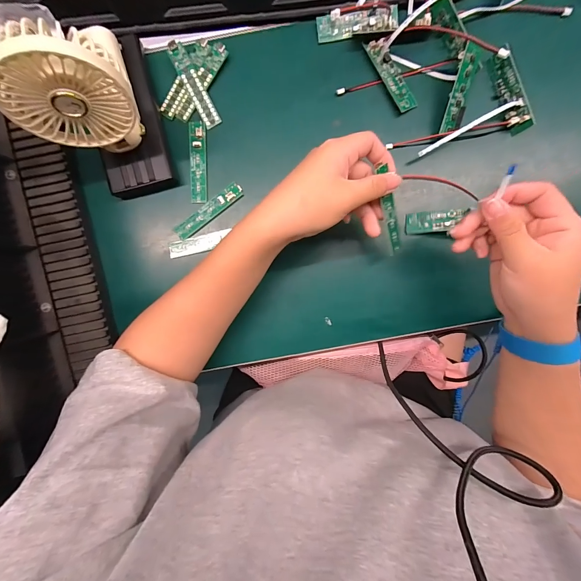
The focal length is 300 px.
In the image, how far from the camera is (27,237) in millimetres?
300

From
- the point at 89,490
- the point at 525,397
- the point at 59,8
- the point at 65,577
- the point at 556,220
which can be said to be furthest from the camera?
the point at 59,8

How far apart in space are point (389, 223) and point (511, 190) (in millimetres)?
91

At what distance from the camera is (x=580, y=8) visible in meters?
0.306

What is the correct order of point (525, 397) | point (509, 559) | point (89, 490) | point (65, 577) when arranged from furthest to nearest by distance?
point (525, 397) → point (509, 559) → point (89, 490) → point (65, 577)

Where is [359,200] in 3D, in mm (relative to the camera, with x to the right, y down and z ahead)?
(53, -70, 232)

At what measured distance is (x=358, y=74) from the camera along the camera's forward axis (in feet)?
1.032

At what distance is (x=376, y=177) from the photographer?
0.237 m

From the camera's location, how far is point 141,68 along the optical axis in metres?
0.305

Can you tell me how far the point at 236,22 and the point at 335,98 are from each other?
0.129 metres

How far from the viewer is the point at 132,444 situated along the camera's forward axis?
7.88 inches

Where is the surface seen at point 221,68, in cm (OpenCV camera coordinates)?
(-7.2, -23.2, 31.5)

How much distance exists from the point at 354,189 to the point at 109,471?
0.814 ft

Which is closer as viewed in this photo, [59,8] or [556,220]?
[556,220]

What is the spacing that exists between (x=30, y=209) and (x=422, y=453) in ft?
1.433

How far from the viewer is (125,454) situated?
0.191 metres

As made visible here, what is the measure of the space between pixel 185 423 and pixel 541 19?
0.527m

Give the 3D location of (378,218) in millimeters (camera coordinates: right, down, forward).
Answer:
(80, -65, 271)

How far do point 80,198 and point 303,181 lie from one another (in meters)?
0.247

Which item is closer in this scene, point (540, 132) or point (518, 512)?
point (518, 512)

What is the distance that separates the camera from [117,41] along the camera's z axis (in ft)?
0.945

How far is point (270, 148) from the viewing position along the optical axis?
1.069 ft

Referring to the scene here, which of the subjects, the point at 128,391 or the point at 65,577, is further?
the point at 128,391
